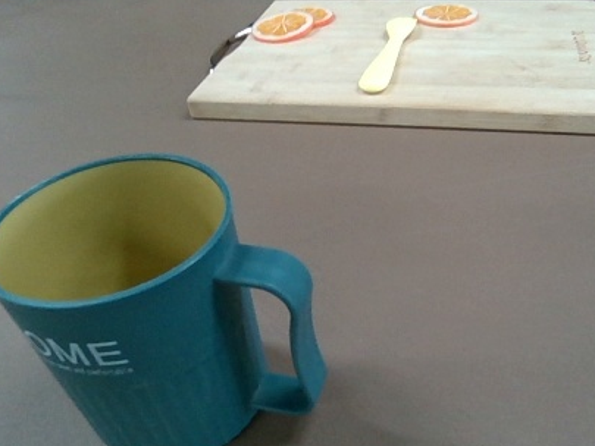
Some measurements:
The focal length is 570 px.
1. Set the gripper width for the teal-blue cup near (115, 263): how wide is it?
0.077 m
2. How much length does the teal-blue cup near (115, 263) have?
0.119 m
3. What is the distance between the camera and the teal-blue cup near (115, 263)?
0.238 m
